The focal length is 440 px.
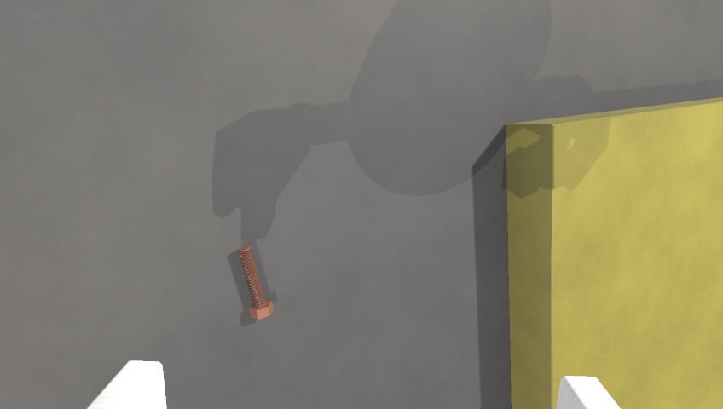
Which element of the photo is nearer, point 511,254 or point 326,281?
point 326,281

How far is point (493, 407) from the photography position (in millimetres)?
281

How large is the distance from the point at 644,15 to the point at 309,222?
244mm

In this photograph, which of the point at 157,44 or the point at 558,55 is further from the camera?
the point at 558,55

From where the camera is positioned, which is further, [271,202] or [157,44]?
[271,202]

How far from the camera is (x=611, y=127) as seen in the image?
0.230 metres

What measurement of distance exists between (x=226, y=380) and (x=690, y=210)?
0.281 m

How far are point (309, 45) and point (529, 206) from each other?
0.466 feet

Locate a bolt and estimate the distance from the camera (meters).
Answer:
[254, 285], 0.201 meters

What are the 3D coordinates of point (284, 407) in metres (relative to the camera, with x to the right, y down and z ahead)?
(-0.039, 0.104, 0.225)

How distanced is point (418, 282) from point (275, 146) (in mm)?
107

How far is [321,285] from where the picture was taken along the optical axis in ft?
0.725

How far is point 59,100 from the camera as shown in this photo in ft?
0.548

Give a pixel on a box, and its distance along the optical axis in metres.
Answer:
[618,255], 0.249 metres

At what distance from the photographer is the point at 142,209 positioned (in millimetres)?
184

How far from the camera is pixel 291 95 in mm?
200

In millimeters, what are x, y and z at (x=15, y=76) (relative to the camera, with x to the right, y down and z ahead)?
(-126, -47, 161)

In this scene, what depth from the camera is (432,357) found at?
25.5cm

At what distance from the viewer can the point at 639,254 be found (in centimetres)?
25.6
